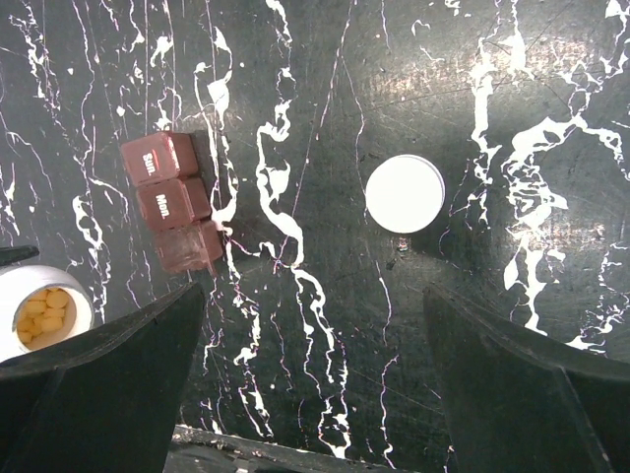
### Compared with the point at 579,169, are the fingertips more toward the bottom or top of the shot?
Bottom

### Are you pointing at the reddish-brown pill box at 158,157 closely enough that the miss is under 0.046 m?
No

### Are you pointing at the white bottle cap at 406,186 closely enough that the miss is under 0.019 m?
No

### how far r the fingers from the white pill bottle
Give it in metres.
0.140 m

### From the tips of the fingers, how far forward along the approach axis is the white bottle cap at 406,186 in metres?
0.065 m

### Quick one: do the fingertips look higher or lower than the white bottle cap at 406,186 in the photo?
Lower

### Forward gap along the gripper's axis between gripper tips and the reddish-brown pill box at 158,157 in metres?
0.105 m

